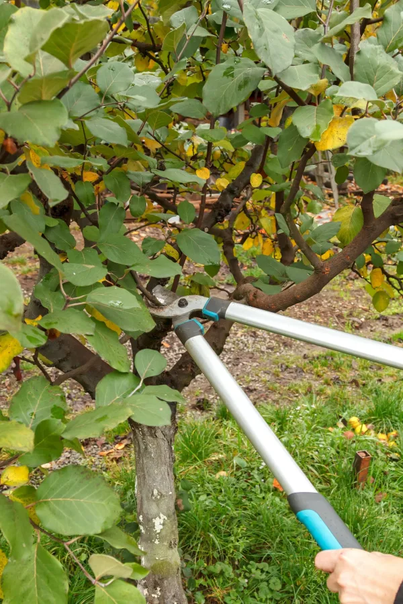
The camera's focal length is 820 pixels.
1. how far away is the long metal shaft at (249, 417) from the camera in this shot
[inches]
about 46.4 in
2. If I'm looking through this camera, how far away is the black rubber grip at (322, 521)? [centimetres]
about 110.5 cm
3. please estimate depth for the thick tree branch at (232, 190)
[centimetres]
about 162.6 cm
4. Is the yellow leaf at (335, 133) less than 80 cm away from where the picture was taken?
no
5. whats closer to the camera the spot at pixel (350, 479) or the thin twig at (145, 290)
the thin twig at (145, 290)
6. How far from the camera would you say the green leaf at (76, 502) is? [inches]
about 37.3 in
